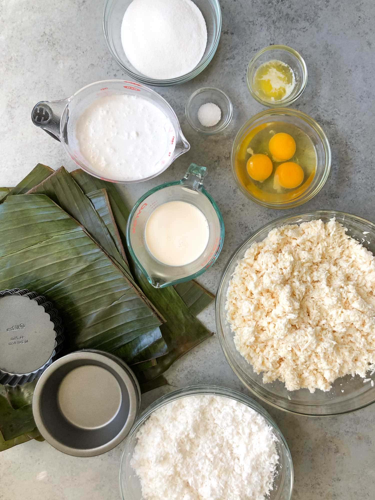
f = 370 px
Q1. is the glass bowl of raw egg at pixel [280, 158] over 7 inches wide
A1. no

Q2. Is the round metal baking pan at pixel [86, 402] more than 10 inches wide, edge to edge?
A2. no

Q3. How far from the round metal baking pan at pixel [86, 402] is the glass bowl of raw egg at pixel [280, 158]? [inches] Digits only.
A3. 15.2

